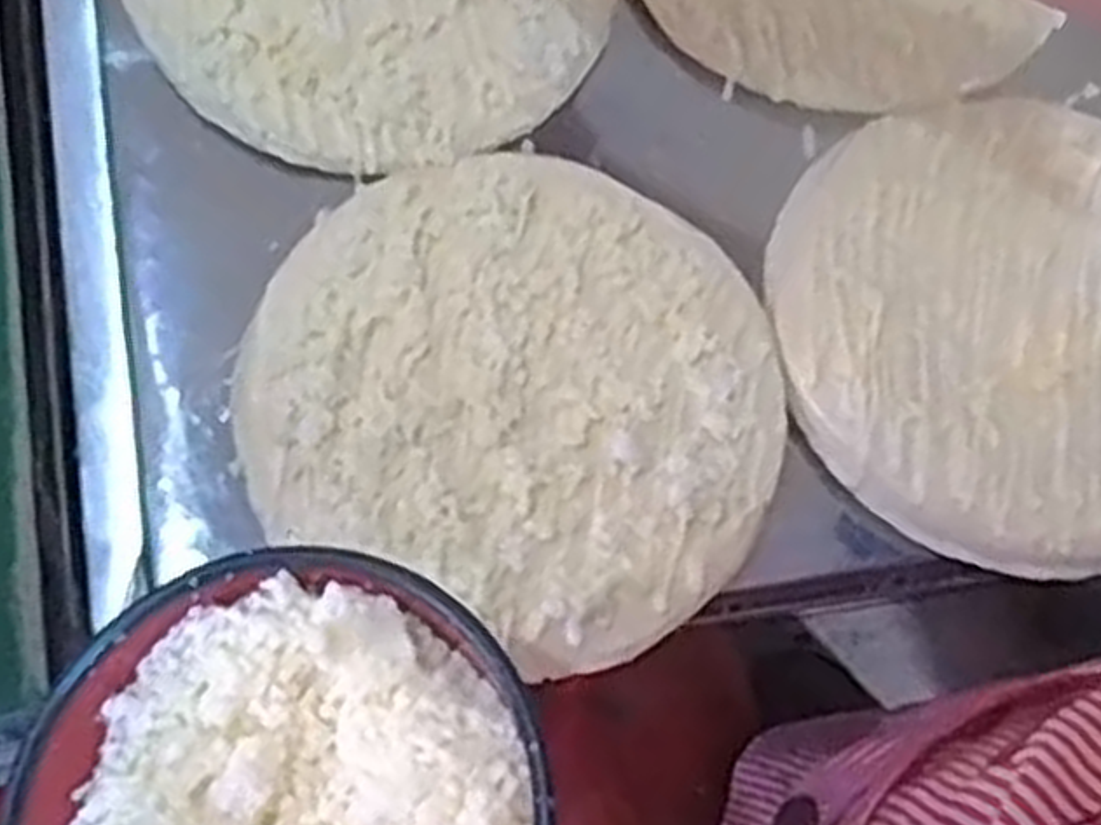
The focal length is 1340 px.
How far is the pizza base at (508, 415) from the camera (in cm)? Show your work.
Endpoints: (269, 280), (757, 543)
True span ≈ 20.8 cm
Span in pixels = √((757 − 269)² + (543 − 280)²) = 554 px
Depth = focal length × true span / span in pixels = 1340 × 20.8 / 554 = 50.3 cm
